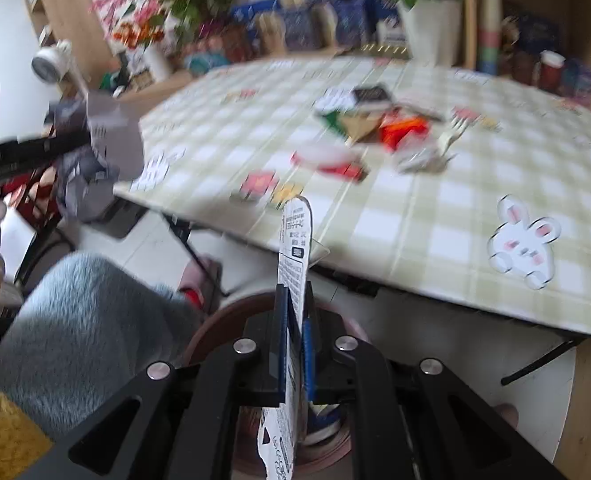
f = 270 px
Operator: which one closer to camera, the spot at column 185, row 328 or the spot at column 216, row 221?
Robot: spot at column 216, row 221
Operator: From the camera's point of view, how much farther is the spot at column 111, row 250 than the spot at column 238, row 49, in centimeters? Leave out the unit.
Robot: 26.4
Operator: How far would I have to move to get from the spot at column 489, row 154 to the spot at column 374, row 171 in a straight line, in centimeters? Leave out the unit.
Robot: 15.3
